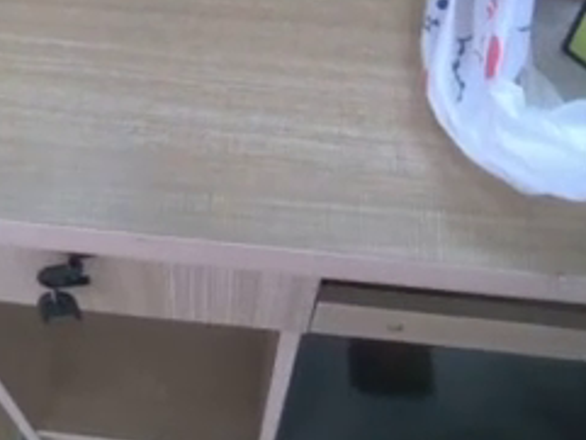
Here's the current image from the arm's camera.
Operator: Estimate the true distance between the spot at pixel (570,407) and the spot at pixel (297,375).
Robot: 35.4 centimeters
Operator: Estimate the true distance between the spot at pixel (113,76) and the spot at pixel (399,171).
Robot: 17.0 centimeters
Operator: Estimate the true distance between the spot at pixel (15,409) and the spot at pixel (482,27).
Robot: 61.1 centimeters
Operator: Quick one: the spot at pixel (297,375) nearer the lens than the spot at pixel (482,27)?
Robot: no
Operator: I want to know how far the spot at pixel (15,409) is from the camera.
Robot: 80.9 centimeters
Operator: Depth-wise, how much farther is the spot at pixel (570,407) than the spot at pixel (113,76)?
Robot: 64.7 centimeters
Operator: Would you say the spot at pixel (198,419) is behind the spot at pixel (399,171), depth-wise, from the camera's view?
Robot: yes
